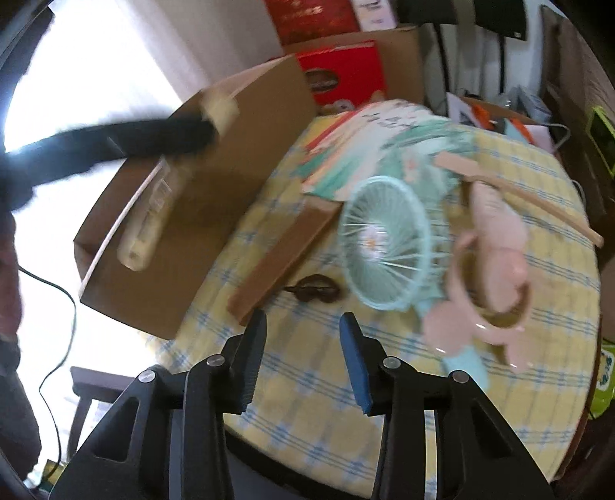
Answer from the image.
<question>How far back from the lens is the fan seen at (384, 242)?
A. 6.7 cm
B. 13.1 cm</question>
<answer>B.</answer>
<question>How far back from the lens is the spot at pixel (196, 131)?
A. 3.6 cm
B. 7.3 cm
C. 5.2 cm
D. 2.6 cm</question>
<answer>B.</answer>
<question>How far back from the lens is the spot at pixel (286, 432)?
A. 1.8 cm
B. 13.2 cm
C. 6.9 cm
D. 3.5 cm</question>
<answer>B.</answer>
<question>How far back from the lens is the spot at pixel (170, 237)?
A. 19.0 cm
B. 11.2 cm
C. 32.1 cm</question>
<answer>A.</answer>
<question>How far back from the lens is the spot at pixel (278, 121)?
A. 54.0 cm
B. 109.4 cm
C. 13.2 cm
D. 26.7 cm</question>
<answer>D.</answer>
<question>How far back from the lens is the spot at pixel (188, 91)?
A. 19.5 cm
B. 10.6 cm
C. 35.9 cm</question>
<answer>C.</answer>
